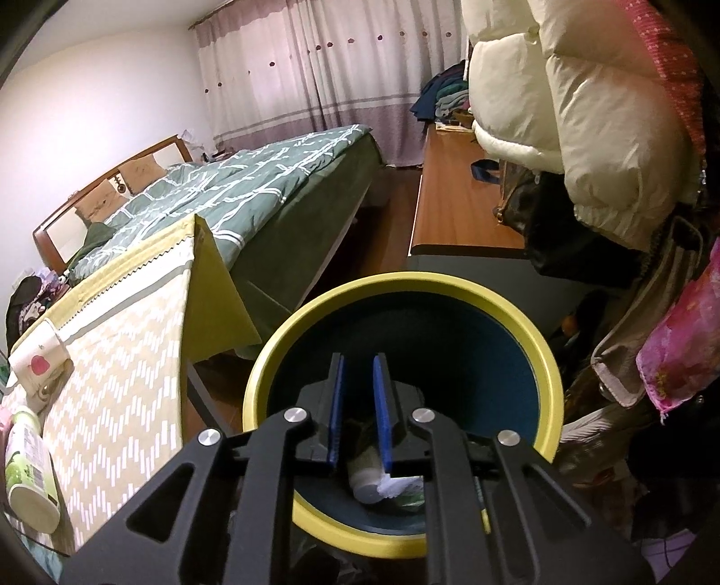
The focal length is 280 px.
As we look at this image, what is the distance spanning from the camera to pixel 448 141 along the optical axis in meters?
1.158

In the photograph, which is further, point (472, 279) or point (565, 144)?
point (472, 279)

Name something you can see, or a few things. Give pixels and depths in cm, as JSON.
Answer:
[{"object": "bin", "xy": [405, 288], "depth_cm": 25.6}]

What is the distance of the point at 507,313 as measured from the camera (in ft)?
0.672

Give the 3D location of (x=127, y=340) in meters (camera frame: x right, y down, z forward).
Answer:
(-0.218, 0.043, 0.192)

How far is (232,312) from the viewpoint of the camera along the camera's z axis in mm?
496

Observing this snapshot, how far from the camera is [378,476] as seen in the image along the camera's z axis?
0.260 metres

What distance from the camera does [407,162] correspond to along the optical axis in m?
2.549

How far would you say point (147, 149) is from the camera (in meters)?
1.898

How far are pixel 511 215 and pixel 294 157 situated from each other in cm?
114.2

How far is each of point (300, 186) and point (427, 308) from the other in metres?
0.928

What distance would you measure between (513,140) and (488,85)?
0.208 ft

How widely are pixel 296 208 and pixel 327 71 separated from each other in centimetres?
225.8

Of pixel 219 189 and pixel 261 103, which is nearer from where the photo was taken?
pixel 219 189

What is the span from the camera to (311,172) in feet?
3.626

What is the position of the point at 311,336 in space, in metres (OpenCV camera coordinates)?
(-0.042, 0.038, 0.247)

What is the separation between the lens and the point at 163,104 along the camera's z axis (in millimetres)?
1902

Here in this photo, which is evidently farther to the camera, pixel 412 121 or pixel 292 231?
pixel 412 121
